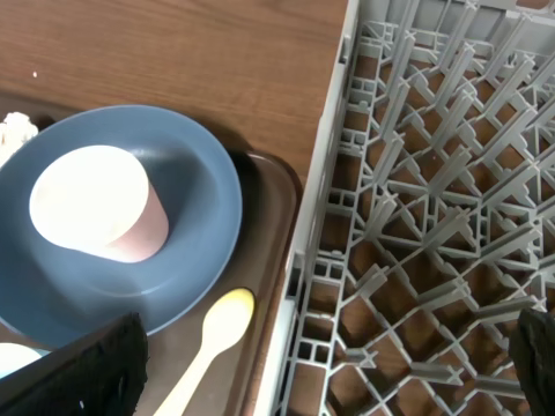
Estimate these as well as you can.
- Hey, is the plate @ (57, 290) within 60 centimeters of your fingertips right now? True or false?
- true
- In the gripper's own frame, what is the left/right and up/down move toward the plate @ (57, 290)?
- 21.8 centimeters left / 11.8 centimeters down
